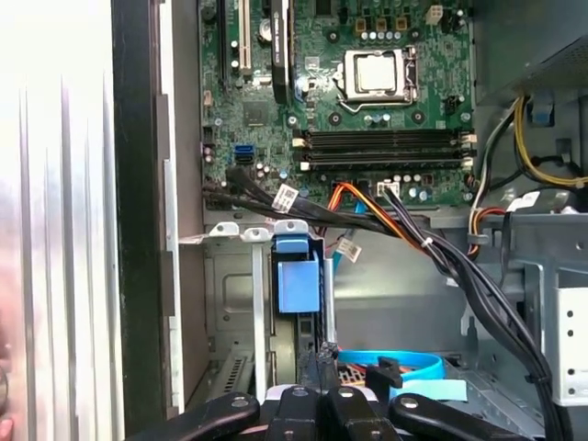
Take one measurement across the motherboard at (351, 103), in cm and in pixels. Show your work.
Real span ≈ 24.5 cm
Endpoints: (201, 103), (471, 103)
Span in the image = 471 − 201 = 270 px
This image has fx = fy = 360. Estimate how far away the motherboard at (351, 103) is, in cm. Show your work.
Distance = focal length × real span ÷ span in the image = 360 × 24.5 ÷ 270 = 32.7 cm
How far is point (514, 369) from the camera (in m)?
0.284
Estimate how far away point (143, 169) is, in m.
0.169
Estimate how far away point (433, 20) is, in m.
0.322
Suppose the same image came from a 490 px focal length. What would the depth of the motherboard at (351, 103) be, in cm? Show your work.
Distance = focal length × real span ÷ span in the image = 490 × 24.5 ÷ 270 = 44.5 cm
